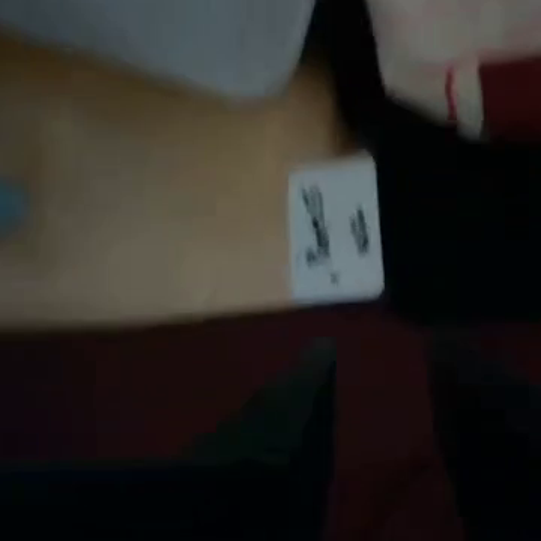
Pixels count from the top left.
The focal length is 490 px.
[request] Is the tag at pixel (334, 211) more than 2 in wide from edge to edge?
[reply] Nope
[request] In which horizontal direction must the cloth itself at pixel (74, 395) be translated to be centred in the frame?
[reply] Right
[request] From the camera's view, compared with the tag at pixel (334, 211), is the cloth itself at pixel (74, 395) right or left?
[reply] Left
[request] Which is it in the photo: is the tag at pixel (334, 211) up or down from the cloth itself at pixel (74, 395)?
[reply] Up
